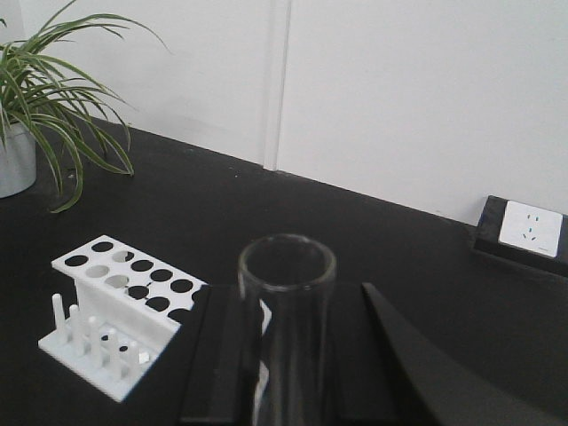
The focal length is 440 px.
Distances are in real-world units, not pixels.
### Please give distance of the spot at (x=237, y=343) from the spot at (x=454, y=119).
Approx. 77.4 centimeters

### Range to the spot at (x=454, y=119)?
Approx. 77.9 centimeters

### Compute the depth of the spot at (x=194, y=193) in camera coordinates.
Approx. 84.0 centimeters

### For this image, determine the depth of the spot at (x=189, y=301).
Approx. 43.7 centimeters

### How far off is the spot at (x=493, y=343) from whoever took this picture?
Approx. 56.0 centimeters

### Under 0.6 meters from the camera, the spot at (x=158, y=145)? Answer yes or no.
No

